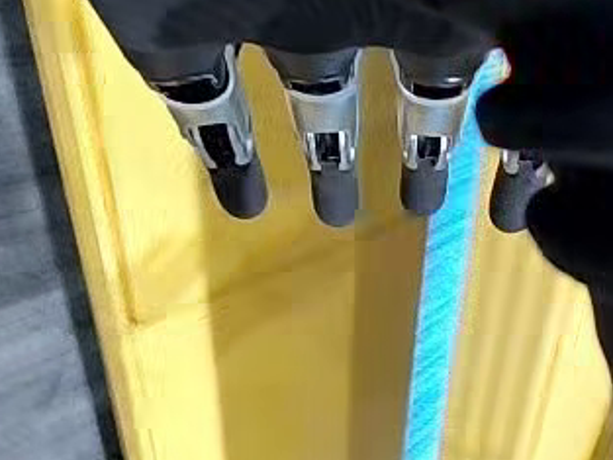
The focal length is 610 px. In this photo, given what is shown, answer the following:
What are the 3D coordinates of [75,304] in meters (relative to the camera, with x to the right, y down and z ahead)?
(-0.288, 0.097, 0.799)

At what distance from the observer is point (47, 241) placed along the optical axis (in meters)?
0.76

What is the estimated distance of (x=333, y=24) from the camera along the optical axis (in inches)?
3.65

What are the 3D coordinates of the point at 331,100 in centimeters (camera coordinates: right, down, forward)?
(0.7, -3.1, 15.7)

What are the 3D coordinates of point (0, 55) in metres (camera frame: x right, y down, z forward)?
(-0.306, -0.170, 0.700)

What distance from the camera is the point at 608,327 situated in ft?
0.20

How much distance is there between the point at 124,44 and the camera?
106 millimetres

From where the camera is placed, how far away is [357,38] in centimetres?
9.6

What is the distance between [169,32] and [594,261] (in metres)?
0.07

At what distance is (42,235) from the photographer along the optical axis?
0.75 meters

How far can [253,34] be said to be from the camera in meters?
0.10

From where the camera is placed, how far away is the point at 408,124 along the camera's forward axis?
0.531 ft

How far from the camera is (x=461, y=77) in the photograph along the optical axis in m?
0.14
